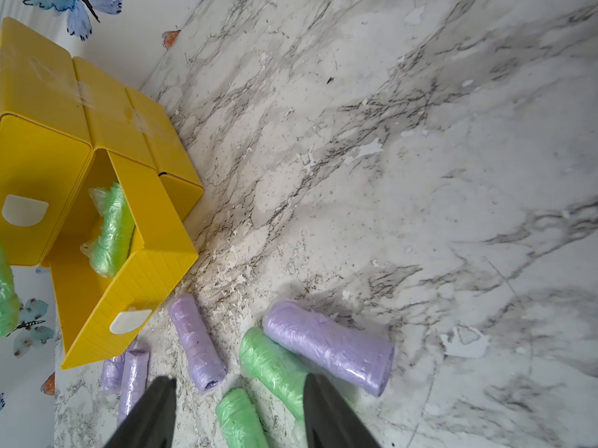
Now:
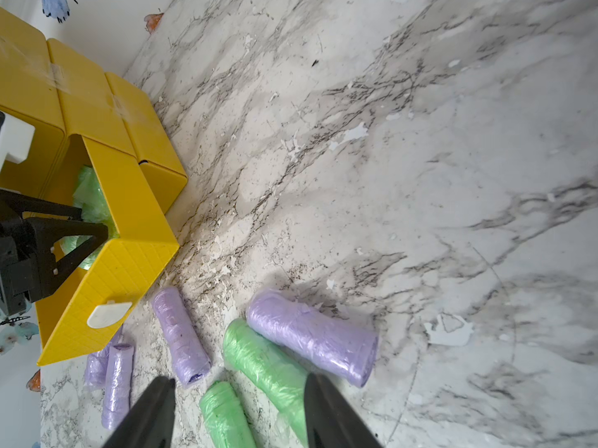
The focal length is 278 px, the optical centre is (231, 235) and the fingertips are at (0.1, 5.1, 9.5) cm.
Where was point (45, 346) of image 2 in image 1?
[69, 351]
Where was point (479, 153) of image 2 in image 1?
[494, 170]
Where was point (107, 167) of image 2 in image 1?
[130, 179]
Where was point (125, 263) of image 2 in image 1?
[147, 272]
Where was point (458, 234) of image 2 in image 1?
[474, 248]
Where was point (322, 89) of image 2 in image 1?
[337, 105]
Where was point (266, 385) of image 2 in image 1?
[283, 393]
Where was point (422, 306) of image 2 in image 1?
[438, 318]
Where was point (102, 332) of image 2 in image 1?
[122, 338]
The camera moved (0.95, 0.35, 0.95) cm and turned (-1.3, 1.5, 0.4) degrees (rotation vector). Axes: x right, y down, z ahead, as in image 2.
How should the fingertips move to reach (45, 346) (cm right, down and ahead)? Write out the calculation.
Same point in image 1: (69, 351)
Lens distortion: small
With the camera's turn undone = (69, 351) rotated by (1.3, -1.5, -0.4) degrees = (61, 347)
Disparity in x = 61 - 45 = 16 px
Pixels from centre = 61 - 231 = -170 px
Depth = (focal length * move right - pixels from centre * move ahead) / disparity = (278 * 0.95 - (-170) * 0.95) / 16 = (264.1 - (-161.5)) / 16 = 425.6 / 16 = 26.6 cm
Right of the camera: about -17.8 cm
Down from the camera: about 10.0 cm
Offset = (right, down, depth) - fingertips = (-17.8, 10.0, 26.6) - (0.1, 5.1, 9.5) = (-17.9, 4.9, 17.1) cm
Would the fingertips close on that exact spot? no
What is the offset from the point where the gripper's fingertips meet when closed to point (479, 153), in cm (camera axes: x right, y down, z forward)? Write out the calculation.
Same point in image 1: (494, 170)
Lens distortion: small, but non-square pixels can throw off triangulation
Depth by eye: about 18.2 cm
Right of the camera: about 16.3 cm
Down from the camera: about -5.0 cm
Offset = (right, down, depth) - fingertips = (16.3, -5.0, 18.2) - (0.1, 5.1, 9.5) = (16.2, -10.1, 8.7) cm
Would the fingertips close on that exact spot? no
